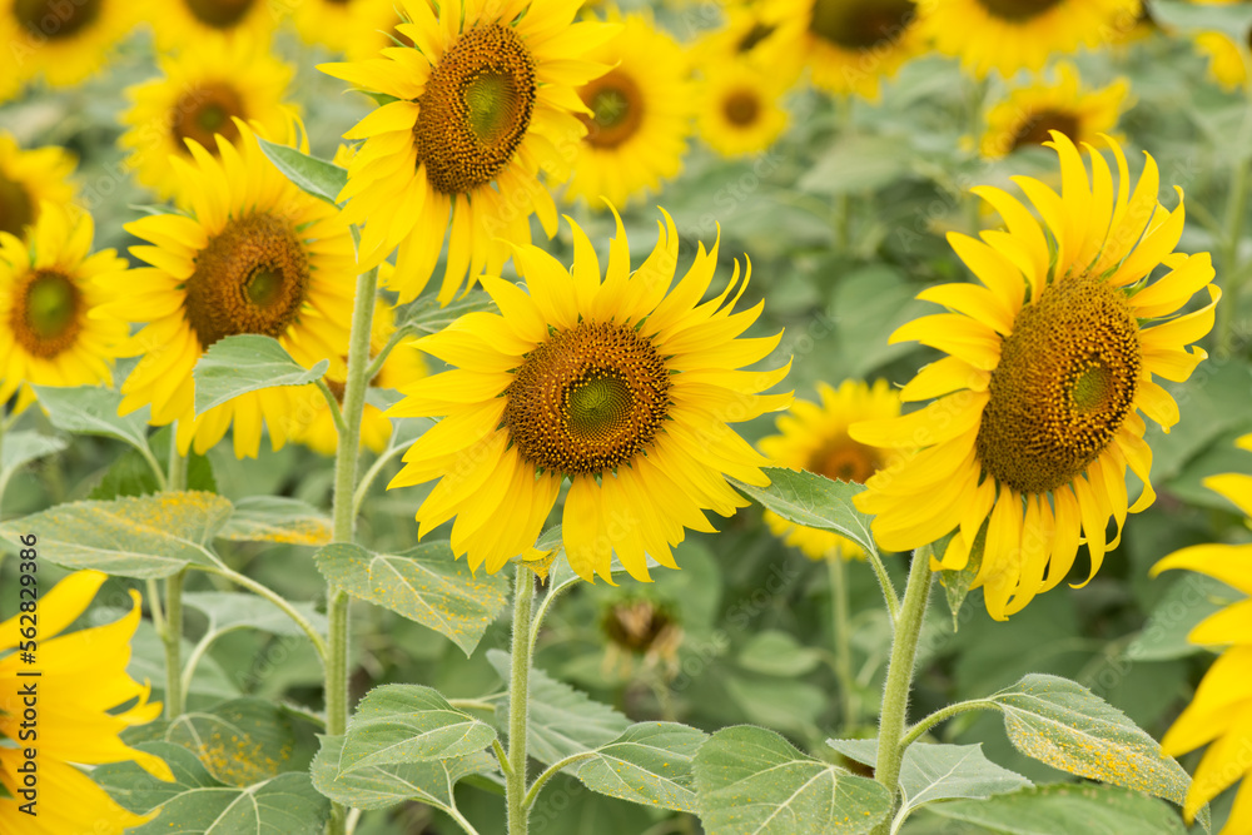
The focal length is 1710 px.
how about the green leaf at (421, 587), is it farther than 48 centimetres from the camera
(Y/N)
Y
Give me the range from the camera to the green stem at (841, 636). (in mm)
About 1230 millimetres
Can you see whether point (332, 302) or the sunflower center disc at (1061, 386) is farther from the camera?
Point (332, 302)
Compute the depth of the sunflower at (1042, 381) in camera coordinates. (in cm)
About 65.2 centimetres
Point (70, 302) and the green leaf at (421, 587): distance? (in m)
About 0.345 metres
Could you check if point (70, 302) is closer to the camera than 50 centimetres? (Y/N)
N
